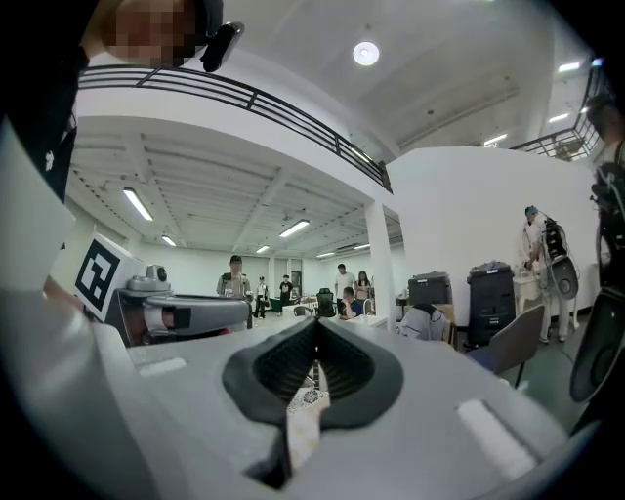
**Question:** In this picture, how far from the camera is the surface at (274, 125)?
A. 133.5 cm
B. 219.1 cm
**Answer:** A.

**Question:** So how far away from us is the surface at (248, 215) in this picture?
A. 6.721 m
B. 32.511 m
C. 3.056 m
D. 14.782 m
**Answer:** C.

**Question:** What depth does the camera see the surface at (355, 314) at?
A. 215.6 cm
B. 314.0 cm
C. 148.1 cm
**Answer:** A.

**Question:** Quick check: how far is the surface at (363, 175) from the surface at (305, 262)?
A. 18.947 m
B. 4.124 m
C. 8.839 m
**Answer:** B.

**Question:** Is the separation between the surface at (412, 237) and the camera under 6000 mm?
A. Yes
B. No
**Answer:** A.

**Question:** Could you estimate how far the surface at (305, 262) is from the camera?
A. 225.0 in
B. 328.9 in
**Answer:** A.

